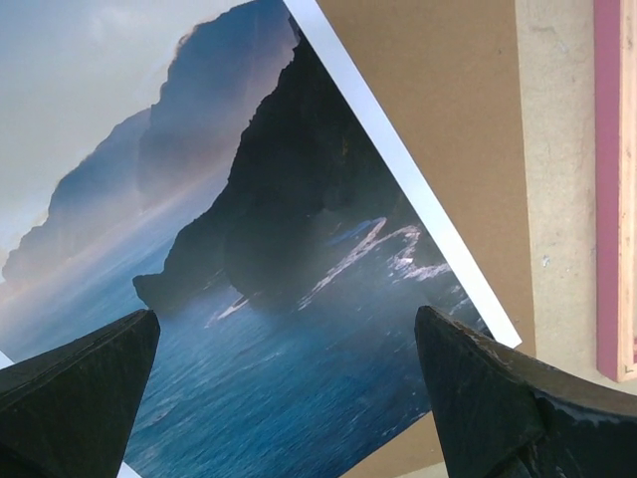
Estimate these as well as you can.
camera-to-surface at [584, 75] distance (centimeters): 30
depth margin the surface at [38, 252] over the surface at [140, 388] (centimeters): 12
proximity winner the surface at [600, 122] vs the surface at [26, 264]: surface at [26, 264]
sensor-to-surface at [184, 64] distance (centimeters): 24
measured depth of the surface at [412, 206] (centimeters): 29
line length the surface at [38, 252] to the surface at [600, 122] (centimeters): 38
